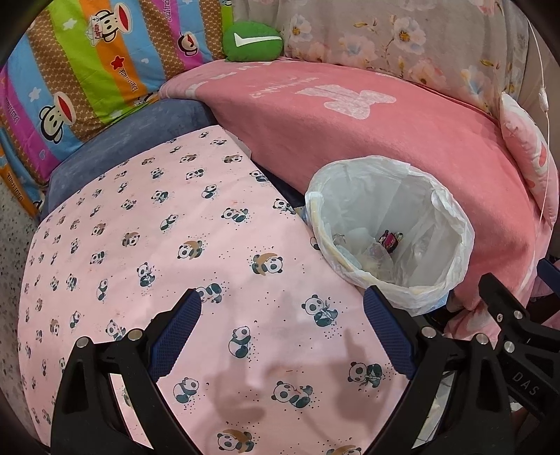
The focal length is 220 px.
The vector from the surface at column 198, row 324 to the surface at column 205, row 341 has a length of 0.020 metres.
Relative to the camera, the surface at column 415, row 288 sits at a depth of 0.194 metres.
The depth of the surface at column 329, row 111 is 0.414 metres.
The Euclidean distance from the surface at column 459, row 170 to the surface at column 173, row 391 measures 0.546 metres.
The surface at column 415, row 288 and the surface at column 363, row 192 sit about 0.235 metres from each other.
The distance between the lens and the surface at column 459, row 170 is 0.295 metres.
The range from the camera to the surface at column 173, row 391 is 0.151 metres.
Between the surface at column 205, row 341 and the surface at column 363, row 192, the one more in the foreground is the surface at column 205, row 341.
